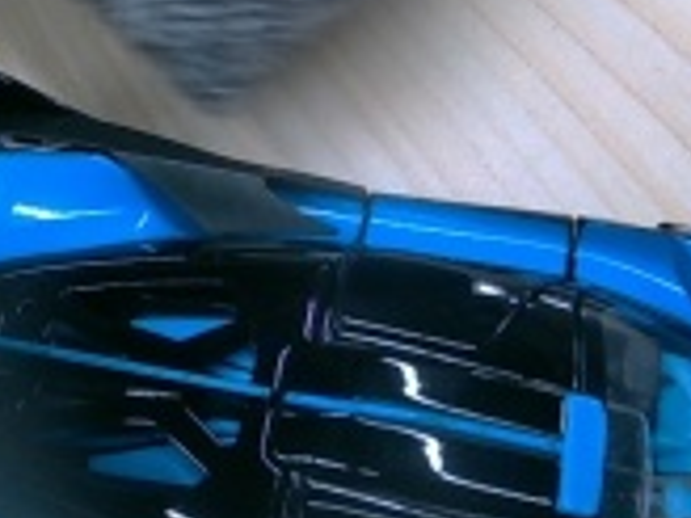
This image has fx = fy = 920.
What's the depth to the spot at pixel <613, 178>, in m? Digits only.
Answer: 0.14
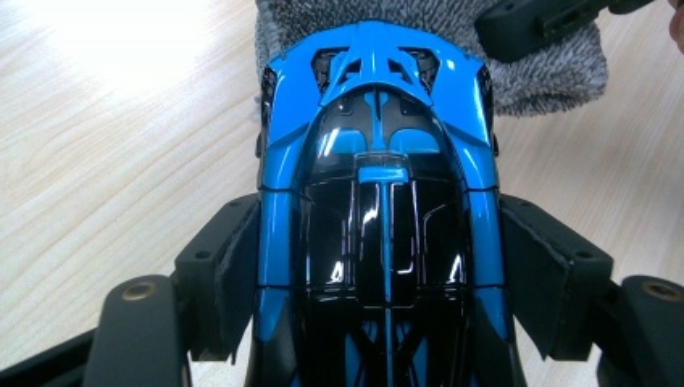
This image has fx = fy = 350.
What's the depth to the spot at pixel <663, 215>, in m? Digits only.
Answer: 0.22
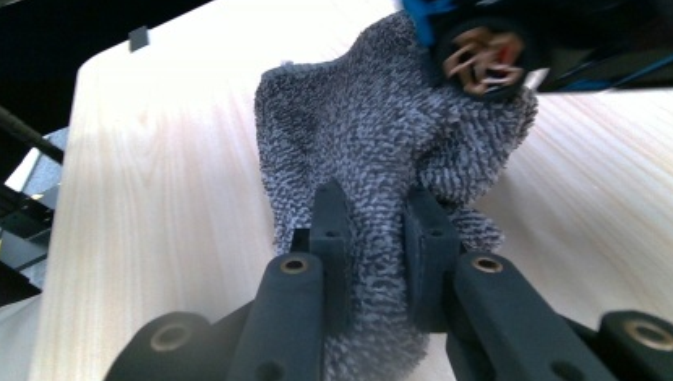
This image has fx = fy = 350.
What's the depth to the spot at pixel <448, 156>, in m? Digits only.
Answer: 0.09
